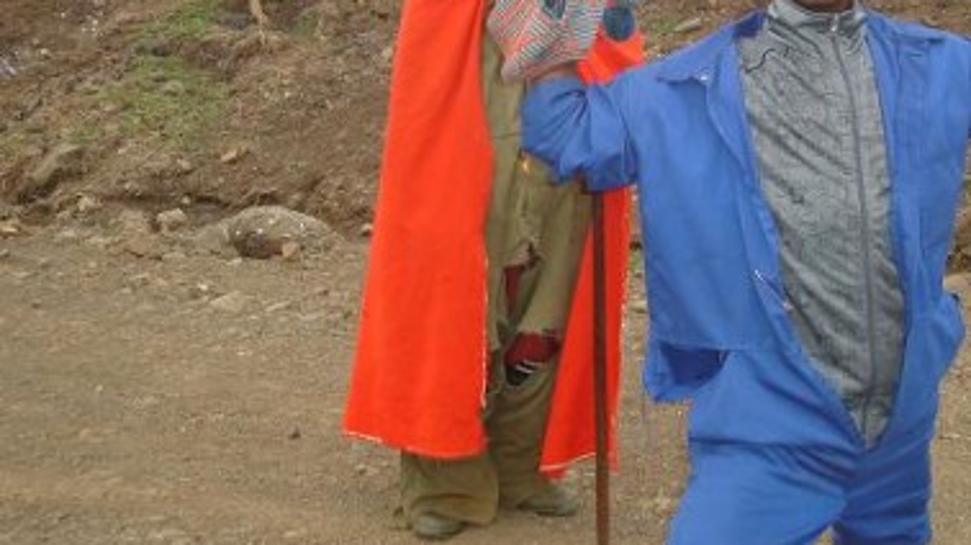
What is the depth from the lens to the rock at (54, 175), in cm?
834.4
